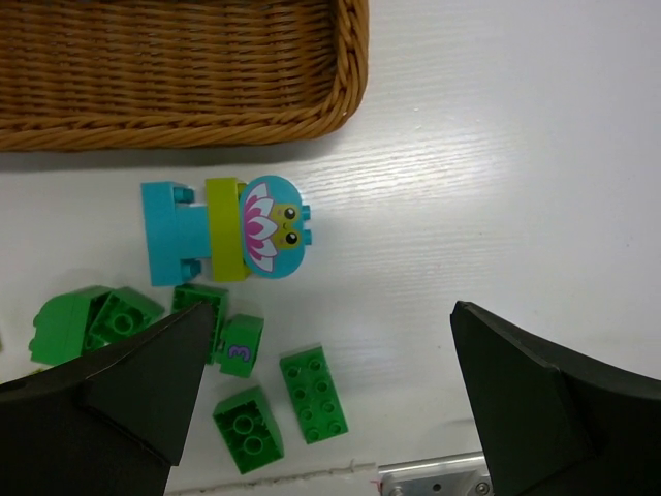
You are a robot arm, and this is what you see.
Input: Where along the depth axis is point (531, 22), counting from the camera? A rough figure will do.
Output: 27 cm.
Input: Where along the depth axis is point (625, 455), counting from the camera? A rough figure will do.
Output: 6 cm.
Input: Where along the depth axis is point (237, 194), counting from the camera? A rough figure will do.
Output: 24 cm.
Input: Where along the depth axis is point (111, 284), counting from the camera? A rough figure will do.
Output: 28 cm.
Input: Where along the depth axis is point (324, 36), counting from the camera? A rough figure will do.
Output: 26 cm.
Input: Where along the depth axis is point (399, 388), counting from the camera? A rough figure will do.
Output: 29 cm.
